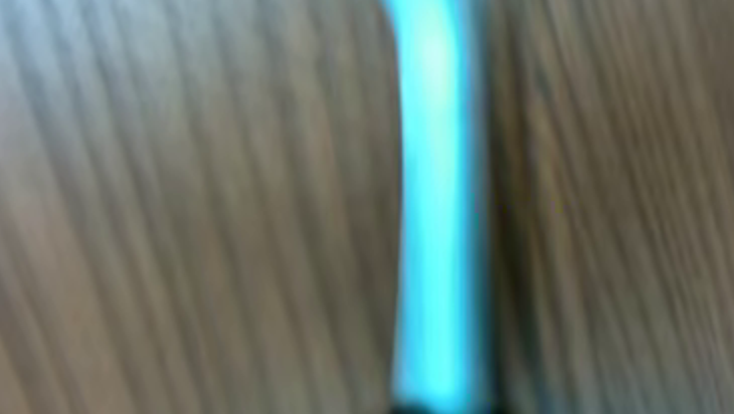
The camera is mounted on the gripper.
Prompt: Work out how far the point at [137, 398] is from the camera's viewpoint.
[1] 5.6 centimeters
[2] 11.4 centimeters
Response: [2] 11.4 centimeters

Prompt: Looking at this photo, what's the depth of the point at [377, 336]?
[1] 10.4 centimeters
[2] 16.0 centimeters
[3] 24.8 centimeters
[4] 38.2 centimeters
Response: [1] 10.4 centimeters

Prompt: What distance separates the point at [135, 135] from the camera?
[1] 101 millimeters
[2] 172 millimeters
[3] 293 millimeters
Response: [1] 101 millimeters

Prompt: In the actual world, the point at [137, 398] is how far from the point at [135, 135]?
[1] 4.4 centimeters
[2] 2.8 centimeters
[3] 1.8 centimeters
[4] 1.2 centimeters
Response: [1] 4.4 centimeters

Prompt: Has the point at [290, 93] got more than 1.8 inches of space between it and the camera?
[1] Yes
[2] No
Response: [1] Yes

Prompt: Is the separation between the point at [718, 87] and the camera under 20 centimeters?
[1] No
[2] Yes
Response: [2] Yes

